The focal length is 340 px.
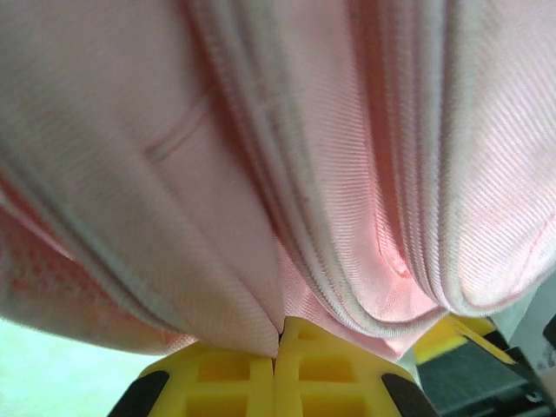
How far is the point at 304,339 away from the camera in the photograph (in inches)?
3.05

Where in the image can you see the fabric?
(261, 156)

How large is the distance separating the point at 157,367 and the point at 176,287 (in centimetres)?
1.6

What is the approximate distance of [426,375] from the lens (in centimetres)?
21.5

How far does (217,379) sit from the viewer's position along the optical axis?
0.07 meters

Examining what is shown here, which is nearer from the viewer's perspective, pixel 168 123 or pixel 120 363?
pixel 168 123

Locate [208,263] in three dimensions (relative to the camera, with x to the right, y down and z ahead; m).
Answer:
(-0.013, 0.011, 0.065)

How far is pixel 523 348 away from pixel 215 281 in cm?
80.0

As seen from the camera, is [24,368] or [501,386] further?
[501,386]

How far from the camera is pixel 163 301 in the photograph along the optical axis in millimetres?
65

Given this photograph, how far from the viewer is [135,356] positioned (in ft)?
0.52

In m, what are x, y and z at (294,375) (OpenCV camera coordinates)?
(0.004, 0.031, 0.063)

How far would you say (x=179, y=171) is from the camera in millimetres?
63

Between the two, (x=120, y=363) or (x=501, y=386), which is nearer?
(x=120, y=363)

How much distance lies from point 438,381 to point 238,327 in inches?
7.79

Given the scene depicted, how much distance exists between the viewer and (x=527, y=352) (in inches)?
25.17

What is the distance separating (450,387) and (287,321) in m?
0.18

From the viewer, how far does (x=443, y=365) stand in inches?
8.31
